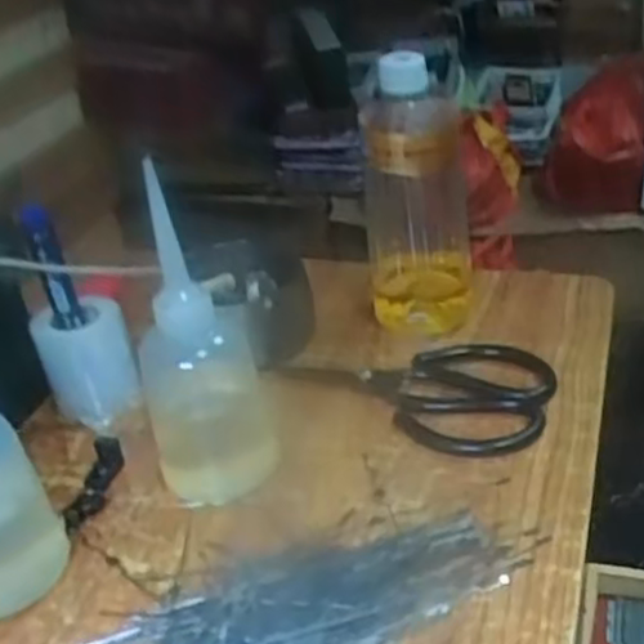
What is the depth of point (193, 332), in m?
0.457
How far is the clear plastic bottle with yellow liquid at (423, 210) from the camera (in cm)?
60.9
